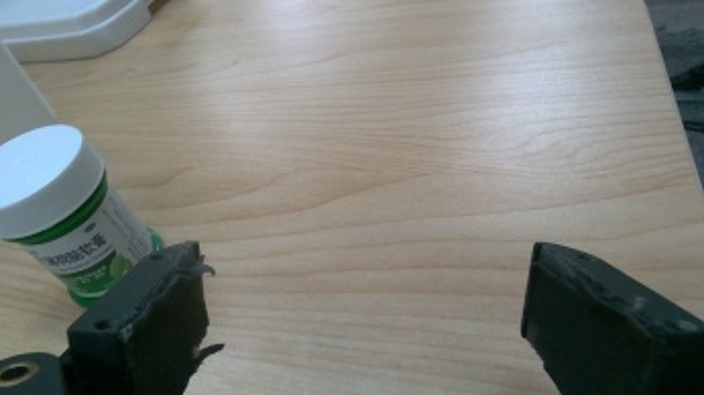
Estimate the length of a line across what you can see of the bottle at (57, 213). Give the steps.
Real size ≈ 3.2 cm
Endpoints: (20, 245), (105, 175)
Size in pixels = √((105 − 20)² + (245 − 175)²) = 110 px
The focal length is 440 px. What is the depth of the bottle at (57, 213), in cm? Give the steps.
Distance = focal length × real size ÷ size in pixels = 440 × 3.2 ÷ 110 = 12.8 cm
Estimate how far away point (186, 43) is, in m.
0.300
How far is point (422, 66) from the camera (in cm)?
21.9
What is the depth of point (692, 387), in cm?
6.2
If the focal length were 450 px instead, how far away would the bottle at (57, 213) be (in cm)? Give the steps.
Distance = focal length × real size ÷ size in pixels = 450 × 3.2 ÷ 110 = 13.1 cm
